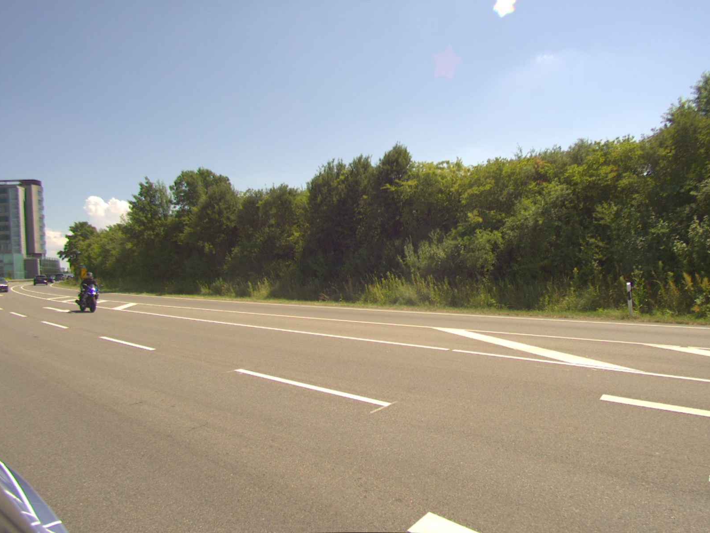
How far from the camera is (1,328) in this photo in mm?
13829

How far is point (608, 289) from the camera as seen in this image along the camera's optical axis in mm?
15643

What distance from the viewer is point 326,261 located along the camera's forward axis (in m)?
25.7

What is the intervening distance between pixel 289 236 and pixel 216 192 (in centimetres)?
836

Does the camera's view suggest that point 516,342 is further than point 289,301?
No

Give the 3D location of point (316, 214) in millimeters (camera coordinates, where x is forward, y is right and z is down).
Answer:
(27310, -2362, -3080)

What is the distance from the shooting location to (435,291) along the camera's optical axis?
19366mm

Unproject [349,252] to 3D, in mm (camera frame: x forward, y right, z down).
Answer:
(25536, -311, -802)

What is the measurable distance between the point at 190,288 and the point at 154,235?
8.84m

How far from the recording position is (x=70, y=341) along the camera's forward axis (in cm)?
1058

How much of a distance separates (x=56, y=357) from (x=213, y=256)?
87.5 feet

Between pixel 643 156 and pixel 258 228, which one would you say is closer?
pixel 643 156

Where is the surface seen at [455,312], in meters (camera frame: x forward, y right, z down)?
(15.83, 3.61, 1.62)

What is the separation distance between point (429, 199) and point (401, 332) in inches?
534

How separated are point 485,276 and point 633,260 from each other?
549cm

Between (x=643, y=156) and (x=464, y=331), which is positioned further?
(x=643, y=156)

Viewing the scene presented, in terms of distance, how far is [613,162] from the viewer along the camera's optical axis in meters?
17.9

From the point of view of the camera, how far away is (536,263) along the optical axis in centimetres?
1713

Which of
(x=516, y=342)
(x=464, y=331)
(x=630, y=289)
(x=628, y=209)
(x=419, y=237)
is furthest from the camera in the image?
(x=419, y=237)

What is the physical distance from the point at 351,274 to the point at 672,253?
14623 millimetres

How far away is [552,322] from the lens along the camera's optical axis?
40.7 ft

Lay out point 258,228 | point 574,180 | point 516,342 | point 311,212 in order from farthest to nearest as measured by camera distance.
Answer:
point 258,228, point 311,212, point 574,180, point 516,342

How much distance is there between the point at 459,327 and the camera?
465 inches
